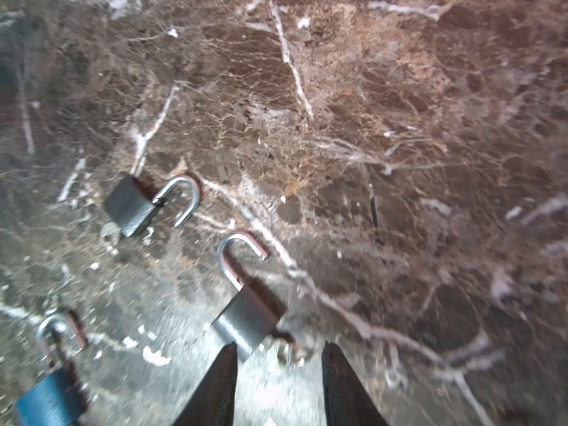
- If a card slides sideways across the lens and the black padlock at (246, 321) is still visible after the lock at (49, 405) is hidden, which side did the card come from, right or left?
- left
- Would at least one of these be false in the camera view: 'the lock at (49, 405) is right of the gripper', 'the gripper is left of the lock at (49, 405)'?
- yes
